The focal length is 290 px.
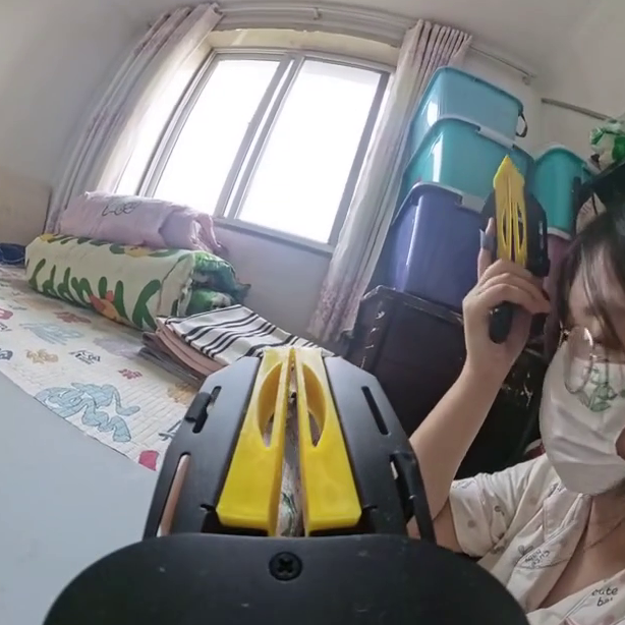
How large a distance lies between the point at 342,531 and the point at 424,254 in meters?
0.947

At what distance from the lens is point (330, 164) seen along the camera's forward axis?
1.837 metres

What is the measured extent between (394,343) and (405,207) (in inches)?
21.79

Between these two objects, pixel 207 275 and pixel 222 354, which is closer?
pixel 222 354

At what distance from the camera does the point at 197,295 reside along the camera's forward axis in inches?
41.93

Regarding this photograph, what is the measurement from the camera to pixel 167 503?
0.183ft

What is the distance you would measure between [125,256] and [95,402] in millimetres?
775

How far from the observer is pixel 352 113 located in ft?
5.974

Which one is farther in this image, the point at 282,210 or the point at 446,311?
the point at 282,210

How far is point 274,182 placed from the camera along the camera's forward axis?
187.3cm

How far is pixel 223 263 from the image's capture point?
121.9cm

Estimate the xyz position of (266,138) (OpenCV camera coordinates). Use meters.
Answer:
(-0.314, -1.259, 1.857)

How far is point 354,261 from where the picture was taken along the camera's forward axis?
1.372 meters

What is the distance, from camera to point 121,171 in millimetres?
1609

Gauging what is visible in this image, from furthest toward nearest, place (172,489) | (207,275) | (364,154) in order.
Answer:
(364,154) > (207,275) > (172,489)

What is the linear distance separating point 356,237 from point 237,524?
1410 millimetres

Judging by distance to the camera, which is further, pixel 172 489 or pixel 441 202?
pixel 441 202

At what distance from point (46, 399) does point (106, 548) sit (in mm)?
320

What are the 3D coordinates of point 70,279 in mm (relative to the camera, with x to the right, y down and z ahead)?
(-996, -165, 926)

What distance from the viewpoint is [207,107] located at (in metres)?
1.949

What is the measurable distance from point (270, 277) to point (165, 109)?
1.727 metres

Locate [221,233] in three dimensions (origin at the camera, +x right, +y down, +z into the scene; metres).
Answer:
(-0.524, -0.468, 1.591)

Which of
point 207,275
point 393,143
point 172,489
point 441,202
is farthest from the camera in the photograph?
point 393,143
